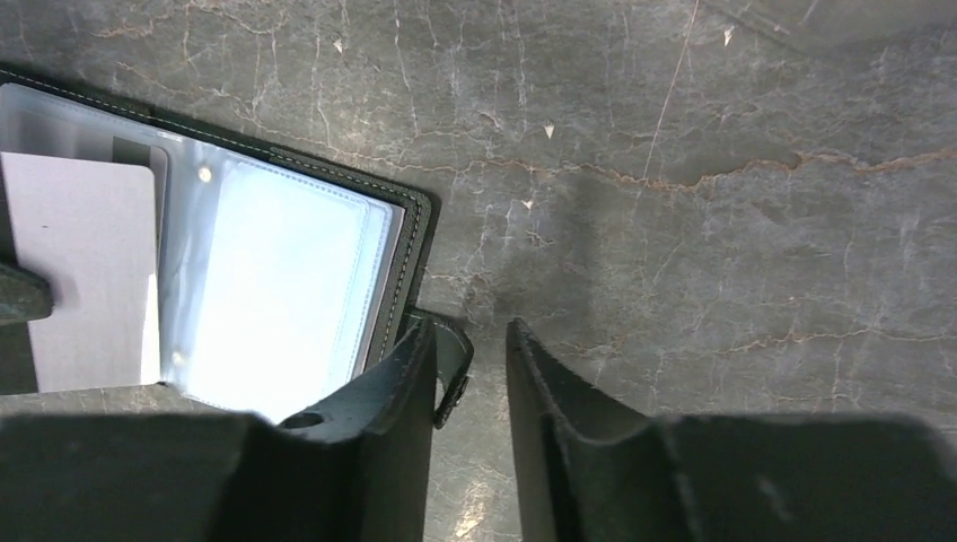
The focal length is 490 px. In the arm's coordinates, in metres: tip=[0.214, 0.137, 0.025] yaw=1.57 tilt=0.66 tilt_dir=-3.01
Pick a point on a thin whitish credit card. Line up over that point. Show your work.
Thin whitish credit card: pixel (81, 202)
Going straight down, the gripper lands at: (478, 305)
Offset right in the picture ≈ -0.123 m
Offset up in the picture ≈ 0.038 m
Picture right, in the arm's axes = (cos(yaw), sin(yaw)) = (cos(1.57), sin(1.57)) = (0.001, 1.000)
Picture up, in the arm's axes = (-sin(yaw), cos(yaw)) = (-1.000, 0.001)
Move = offset right × picture right + offset up × picture up = -0.123 × (0.001, 1.000) + 0.038 × (-1.000, 0.001) = (-0.038, -0.123) m
New position = tip + move = (0.214, 0.137) + (-0.038, -0.123) = (0.176, 0.014) m
Length of the move = √((-0.038)² + (-0.123)²) = 0.129 m
Lined up before the move (within 0.02 m)? 0.129 ≥ 0.02, so no
